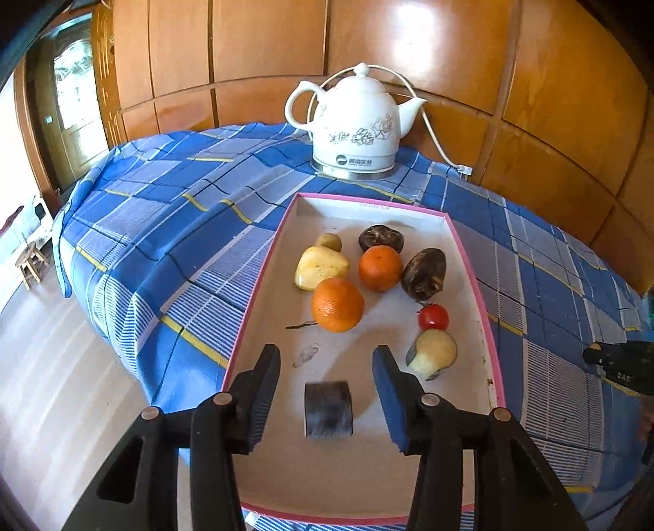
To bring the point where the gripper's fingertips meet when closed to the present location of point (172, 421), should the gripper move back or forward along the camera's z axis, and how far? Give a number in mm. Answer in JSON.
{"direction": "back", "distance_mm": 65}

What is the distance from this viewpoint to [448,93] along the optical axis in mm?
350

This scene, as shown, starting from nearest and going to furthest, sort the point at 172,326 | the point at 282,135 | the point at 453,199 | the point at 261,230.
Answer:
the point at 172,326 < the point at 261,230 < the point at 453,199 < the point at 282,135

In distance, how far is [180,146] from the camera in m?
0.52

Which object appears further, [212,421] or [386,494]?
[386,494]

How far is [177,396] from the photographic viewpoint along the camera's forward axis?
162 millimetres

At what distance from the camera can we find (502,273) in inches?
10.27

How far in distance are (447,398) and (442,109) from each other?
522 mm

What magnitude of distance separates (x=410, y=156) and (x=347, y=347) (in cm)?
47.4

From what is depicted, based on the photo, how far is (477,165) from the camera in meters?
0.43

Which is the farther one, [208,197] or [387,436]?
[208,197]

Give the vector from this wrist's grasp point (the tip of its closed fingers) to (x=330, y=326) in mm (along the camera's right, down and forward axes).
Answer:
(4, -6, 46)

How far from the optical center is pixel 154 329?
18.8 centimetres

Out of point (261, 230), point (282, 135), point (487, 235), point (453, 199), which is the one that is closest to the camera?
point (261, 230)

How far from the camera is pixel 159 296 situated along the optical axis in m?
0.20

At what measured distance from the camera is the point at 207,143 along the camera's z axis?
1.702ft

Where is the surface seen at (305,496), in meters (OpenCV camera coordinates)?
(-0.012, 0.131, 0.114)

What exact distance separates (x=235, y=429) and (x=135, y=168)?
712 mm

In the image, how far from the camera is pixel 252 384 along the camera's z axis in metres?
0.08

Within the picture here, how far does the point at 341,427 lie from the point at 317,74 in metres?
0.65

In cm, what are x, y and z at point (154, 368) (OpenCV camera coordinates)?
(-14.8, 7.2, 17.3)

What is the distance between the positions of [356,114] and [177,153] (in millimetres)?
469

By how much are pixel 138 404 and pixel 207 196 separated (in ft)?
2.27

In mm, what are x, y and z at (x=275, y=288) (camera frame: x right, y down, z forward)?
(-43, 3, 215)

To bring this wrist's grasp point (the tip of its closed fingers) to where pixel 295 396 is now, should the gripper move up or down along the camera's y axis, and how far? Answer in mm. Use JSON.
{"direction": "down", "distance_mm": 42}

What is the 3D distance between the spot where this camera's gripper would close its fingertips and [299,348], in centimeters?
5.9

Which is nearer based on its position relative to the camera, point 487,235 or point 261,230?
point 261,230
